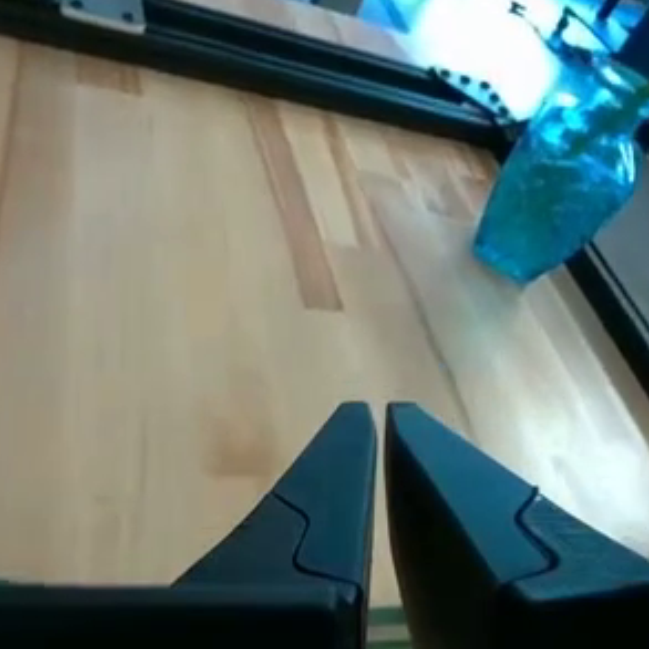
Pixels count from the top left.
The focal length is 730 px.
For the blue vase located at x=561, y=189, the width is 6.6 centimetres.
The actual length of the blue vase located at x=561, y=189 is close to 13.0 centimetres.
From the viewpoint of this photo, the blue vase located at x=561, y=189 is 39.8 centimetres away.
